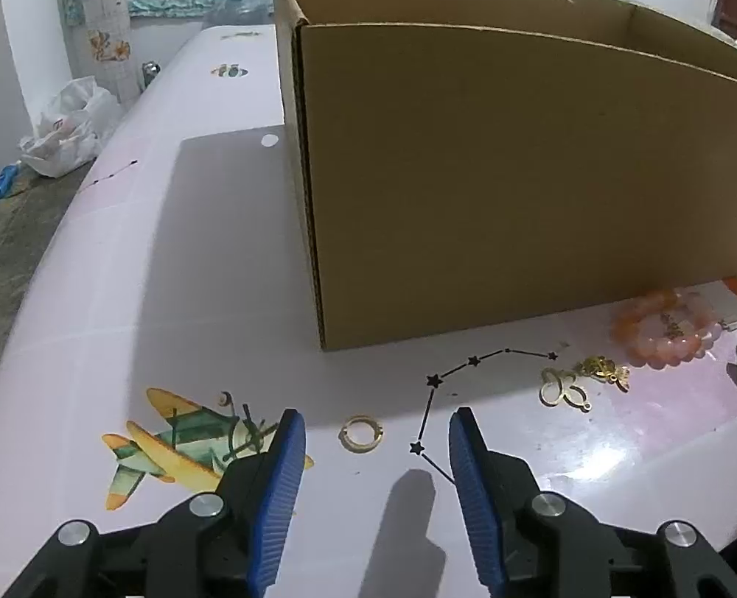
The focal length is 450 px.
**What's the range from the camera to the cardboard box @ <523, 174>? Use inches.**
4.8

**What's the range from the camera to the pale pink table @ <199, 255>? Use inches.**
8.0

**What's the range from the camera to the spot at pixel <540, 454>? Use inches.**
5.4

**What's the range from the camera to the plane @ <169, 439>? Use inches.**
5.4

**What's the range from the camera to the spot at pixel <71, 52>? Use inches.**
56.1

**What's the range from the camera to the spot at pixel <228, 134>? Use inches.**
11.7

